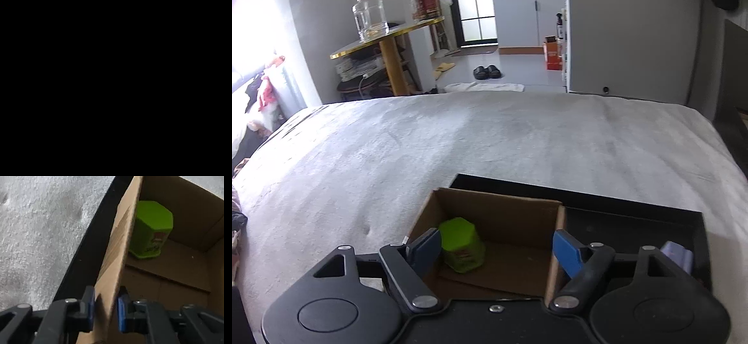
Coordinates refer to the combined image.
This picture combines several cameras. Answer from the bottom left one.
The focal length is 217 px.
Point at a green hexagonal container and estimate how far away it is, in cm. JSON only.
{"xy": [151, 232], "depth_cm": 23.1}
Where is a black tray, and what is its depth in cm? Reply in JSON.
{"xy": [86, 237], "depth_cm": 23.8}
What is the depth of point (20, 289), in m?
0.21
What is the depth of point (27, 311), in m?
0.09
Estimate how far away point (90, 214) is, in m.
0.30
